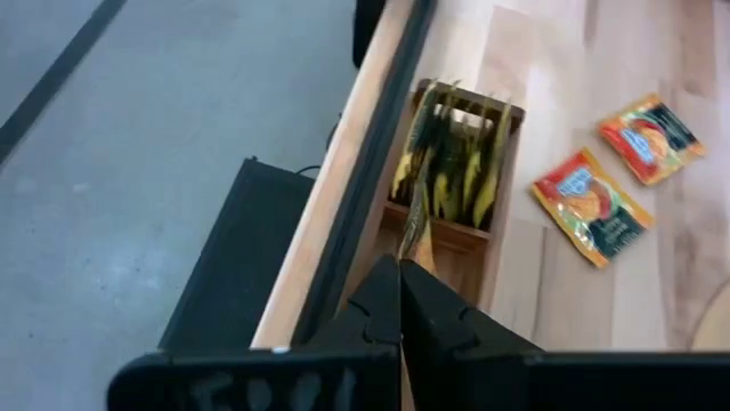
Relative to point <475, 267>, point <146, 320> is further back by seventy-six centimetres.
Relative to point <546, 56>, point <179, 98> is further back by eighty-nine centimetres.
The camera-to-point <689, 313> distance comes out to twenty-six centimetres.
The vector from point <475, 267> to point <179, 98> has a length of one hundred twenty-eight centimetres.
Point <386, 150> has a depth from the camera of twenty-six centimetres.
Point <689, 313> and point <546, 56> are twenty-three centimetres apart.
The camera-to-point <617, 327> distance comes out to twenty-five centimetres.
